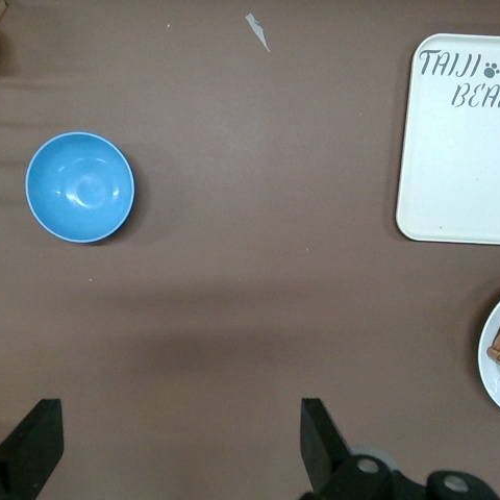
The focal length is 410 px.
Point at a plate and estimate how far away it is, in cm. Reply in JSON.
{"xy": [470, 153], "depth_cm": 53.2}
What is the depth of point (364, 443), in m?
0.579
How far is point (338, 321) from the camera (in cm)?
55.9
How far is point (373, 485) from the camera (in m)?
0.096
